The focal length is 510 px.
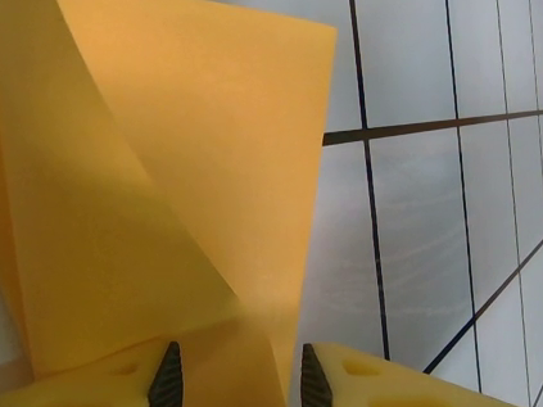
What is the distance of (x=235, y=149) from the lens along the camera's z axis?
116mm

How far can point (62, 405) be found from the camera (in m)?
0.070

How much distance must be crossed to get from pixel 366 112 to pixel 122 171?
0.116 metres

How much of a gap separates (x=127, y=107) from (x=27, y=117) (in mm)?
22

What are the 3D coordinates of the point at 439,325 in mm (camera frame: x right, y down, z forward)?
(73, 53, 230)

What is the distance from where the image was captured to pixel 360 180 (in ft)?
0.574

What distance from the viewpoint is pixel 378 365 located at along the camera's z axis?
0.271ft

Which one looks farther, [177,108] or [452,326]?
[452,326]

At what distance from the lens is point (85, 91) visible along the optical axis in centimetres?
7.8

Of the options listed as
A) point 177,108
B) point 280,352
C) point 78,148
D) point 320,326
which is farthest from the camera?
point 320,326

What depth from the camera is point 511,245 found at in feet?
1.095

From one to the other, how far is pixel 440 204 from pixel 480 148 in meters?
0.072

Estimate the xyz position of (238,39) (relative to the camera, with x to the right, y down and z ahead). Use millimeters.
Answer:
(-8, -38, 117)

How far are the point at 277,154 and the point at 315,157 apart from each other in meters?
0.017

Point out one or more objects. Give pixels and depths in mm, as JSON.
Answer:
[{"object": "paper", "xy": [161, 153], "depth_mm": 99}]

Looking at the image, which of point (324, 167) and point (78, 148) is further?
point (324, 167)

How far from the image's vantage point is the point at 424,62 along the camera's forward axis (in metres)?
0.225

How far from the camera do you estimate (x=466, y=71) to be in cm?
27.3
